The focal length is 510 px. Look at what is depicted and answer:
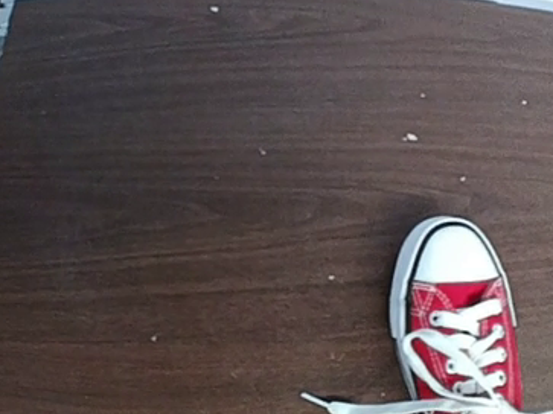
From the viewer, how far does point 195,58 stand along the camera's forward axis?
42.5cm

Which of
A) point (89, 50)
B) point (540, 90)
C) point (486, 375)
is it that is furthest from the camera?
point (540, 90)

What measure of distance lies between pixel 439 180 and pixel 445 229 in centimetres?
8.0

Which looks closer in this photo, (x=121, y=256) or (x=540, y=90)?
(x=121, y=256)

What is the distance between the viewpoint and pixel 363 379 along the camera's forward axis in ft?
1.10

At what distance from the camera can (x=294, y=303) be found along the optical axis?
1.150 ft

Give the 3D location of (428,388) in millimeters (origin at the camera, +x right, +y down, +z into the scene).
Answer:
(96, 111, 295)

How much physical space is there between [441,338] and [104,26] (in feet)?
1.24

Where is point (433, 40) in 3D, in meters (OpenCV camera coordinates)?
(0.156, -0.159, 0.469)

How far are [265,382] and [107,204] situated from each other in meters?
0.17

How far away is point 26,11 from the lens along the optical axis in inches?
16.93

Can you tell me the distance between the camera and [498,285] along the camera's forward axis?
0.33m

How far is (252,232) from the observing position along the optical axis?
36.8 centimetres

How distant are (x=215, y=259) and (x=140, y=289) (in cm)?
5.6

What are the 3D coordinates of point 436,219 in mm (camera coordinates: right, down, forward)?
(111, 9, 346)

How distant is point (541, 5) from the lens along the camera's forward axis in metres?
0.52

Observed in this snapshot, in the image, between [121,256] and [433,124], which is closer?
[121,256]

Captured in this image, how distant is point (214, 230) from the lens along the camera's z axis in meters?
0.36

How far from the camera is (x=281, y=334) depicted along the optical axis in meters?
0.34

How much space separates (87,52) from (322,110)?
0.21 metres

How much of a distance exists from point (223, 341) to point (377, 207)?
6.00 inches

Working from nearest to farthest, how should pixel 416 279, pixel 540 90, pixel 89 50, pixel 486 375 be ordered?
1. pixel 486 375
2. pixel 416 279
3. pixel 89 50
4. pixel 540 90
